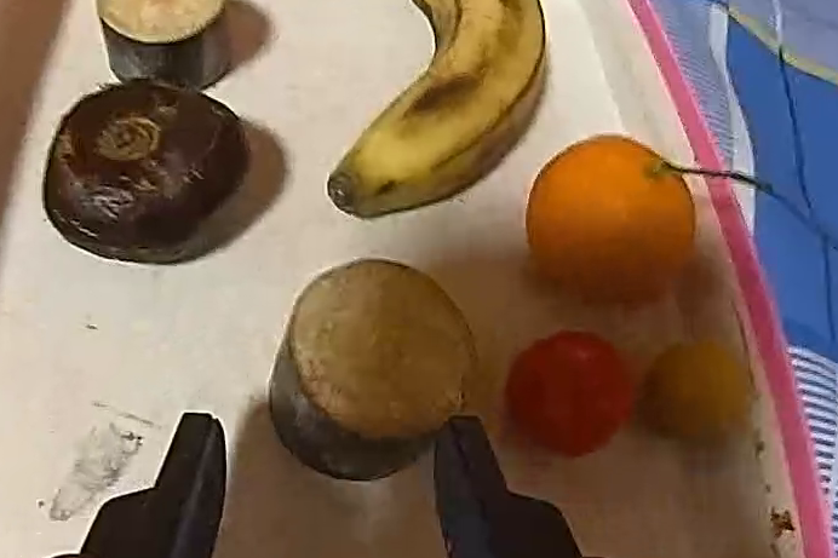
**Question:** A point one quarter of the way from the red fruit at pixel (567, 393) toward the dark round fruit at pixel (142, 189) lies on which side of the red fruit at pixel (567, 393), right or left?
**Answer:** left

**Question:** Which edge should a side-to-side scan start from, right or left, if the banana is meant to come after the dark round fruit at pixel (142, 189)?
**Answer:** left

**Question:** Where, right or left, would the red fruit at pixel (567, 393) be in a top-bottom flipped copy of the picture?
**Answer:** right

